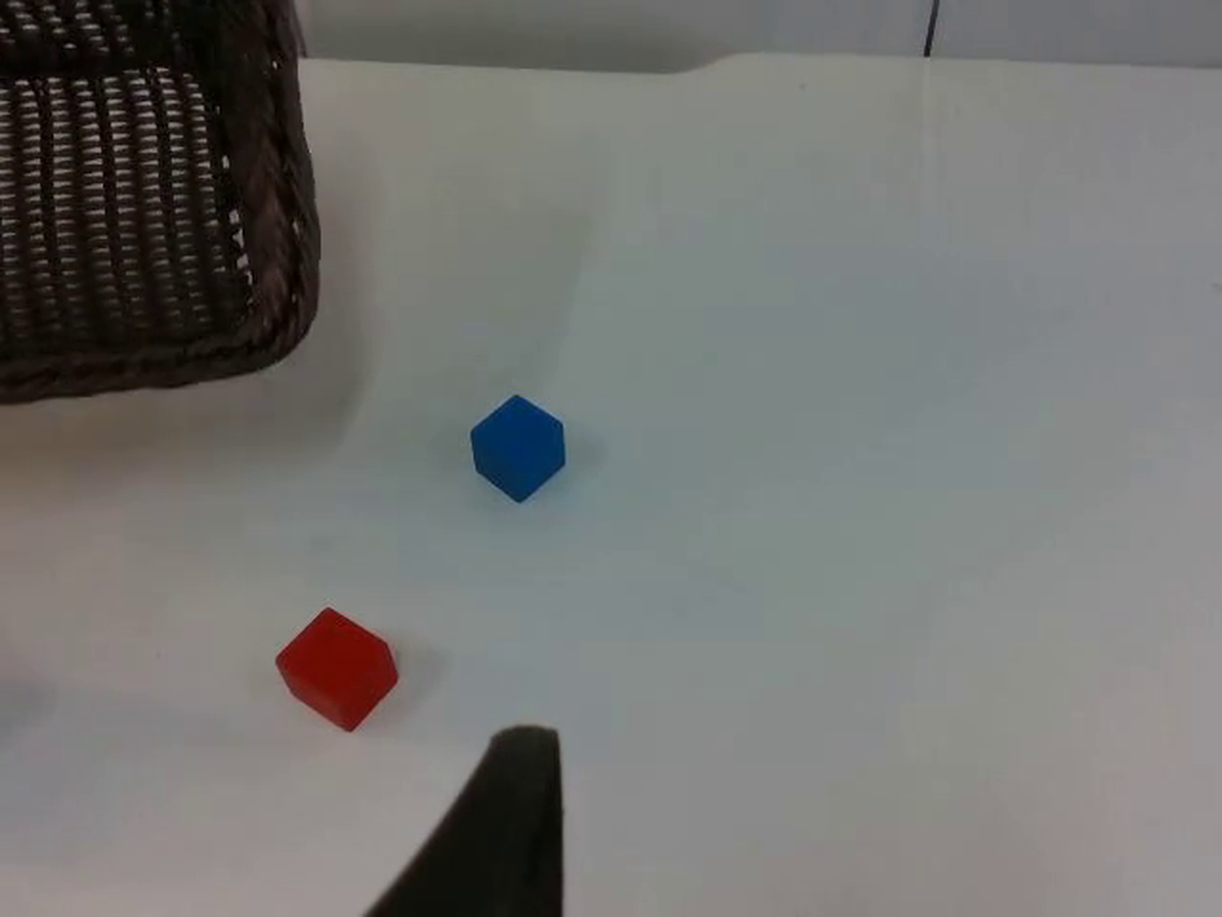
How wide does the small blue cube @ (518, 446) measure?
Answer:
1.6in
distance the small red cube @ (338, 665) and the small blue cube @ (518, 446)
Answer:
4.8in
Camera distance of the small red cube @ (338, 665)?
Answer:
16.7in
